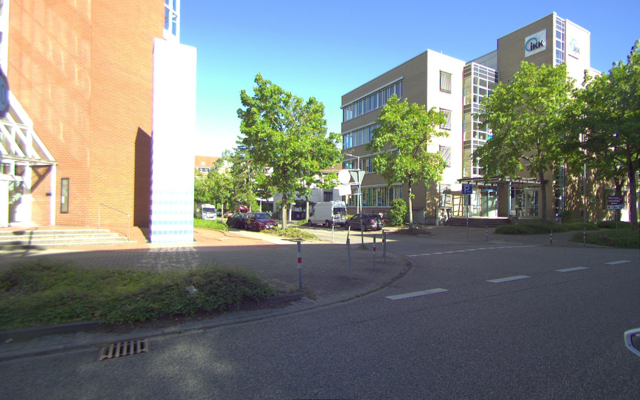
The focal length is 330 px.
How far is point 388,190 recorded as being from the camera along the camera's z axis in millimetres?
37485

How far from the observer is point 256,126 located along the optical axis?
19.1m

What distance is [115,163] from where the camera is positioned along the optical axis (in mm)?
17269

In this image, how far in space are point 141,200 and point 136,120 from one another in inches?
172

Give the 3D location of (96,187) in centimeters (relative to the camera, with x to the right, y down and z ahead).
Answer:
(-1122, -70, 1630)

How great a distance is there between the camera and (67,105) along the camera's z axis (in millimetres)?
16096

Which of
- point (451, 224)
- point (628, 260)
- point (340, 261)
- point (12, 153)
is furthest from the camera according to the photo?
point (451, 224)

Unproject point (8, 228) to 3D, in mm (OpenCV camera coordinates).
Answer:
(-11938, 969, 12475)

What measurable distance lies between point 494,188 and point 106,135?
3395 cm

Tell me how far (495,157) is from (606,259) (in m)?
15.3

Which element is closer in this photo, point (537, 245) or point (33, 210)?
point (537, 245)

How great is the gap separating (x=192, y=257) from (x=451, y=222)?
23.9 meters

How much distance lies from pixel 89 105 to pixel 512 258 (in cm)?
1926

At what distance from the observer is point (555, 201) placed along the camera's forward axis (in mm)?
35231

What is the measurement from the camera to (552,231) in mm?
20724

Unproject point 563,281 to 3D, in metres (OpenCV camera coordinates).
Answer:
(5.17, 1.63, 7.04)

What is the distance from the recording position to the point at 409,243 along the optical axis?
15.3 metres

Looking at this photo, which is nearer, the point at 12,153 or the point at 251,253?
the point at 251,253

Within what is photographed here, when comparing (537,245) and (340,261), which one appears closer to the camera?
(340,261)

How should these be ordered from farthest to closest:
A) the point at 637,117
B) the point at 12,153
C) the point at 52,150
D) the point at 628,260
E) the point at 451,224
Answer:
the point at 451,224
the point at 637,117
the point at 52,150
the point at 12,153
the point at 628,260

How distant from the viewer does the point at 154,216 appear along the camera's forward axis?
1399 cm

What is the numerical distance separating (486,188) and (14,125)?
37.0m

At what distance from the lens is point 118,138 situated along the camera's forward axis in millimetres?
17475
